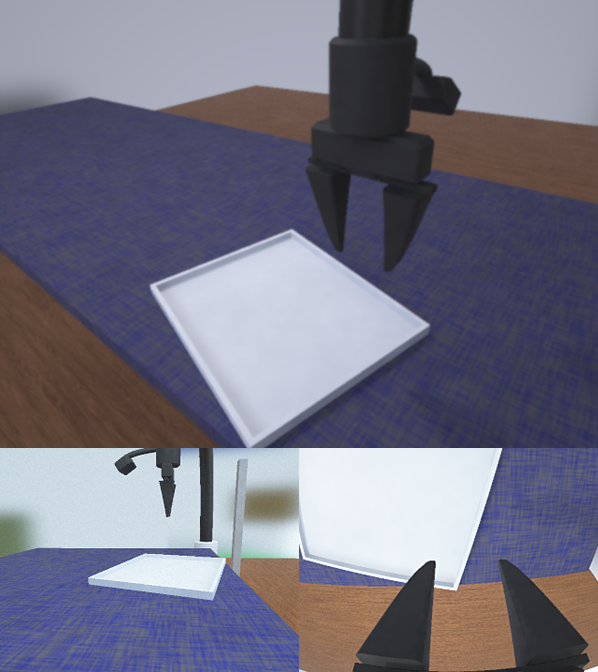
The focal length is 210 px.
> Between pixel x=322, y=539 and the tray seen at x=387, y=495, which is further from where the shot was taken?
pixel x=322, y=539
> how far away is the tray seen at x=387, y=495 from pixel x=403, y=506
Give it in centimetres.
roughly 2.6 cm
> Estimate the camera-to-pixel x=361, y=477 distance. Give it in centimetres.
roughly 22.6 cm
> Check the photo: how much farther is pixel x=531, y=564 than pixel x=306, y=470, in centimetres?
roughly 10.4 cm
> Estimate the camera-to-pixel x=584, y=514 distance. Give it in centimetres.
roughly 25.8 cm
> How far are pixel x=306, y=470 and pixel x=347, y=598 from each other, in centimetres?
roughly 174.7 cm
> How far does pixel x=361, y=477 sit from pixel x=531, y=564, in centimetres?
roughly 28.3 cm
